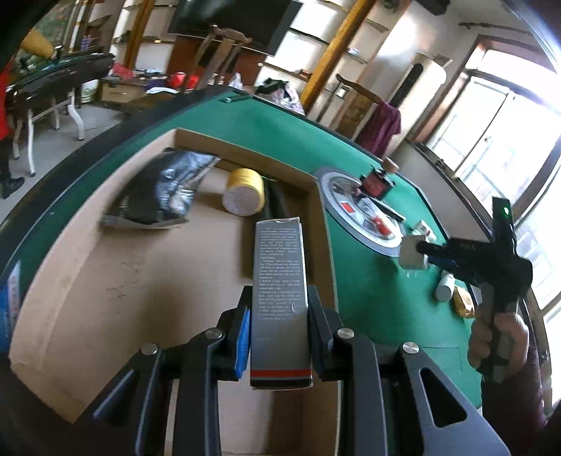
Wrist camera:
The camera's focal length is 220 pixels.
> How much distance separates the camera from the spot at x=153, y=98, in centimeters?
Roughly 96.6 centimeters from the viewpoint.
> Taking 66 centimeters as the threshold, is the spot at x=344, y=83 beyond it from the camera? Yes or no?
yes
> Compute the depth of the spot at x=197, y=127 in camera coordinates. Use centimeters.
I'd say 33.1 centimeters.
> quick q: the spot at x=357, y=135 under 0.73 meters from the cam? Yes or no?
no
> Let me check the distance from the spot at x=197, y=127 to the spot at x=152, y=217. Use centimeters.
About 26.3 centimeters.
